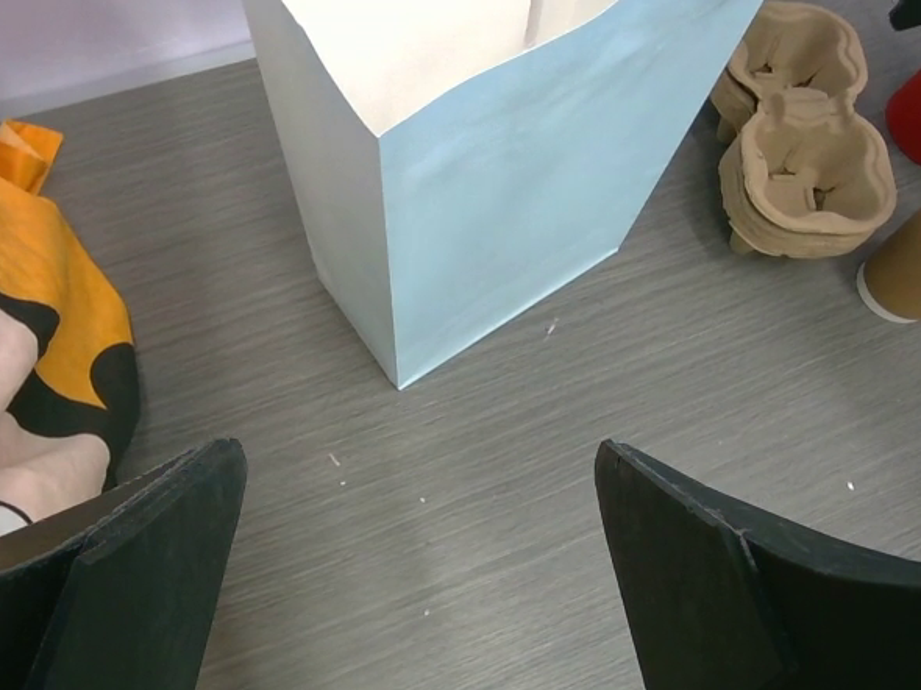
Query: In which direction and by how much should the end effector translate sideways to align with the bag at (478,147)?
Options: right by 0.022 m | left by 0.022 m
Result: right by 0.022 m
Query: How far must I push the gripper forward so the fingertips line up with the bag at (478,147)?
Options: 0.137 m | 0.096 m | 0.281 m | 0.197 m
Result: 0.137 m
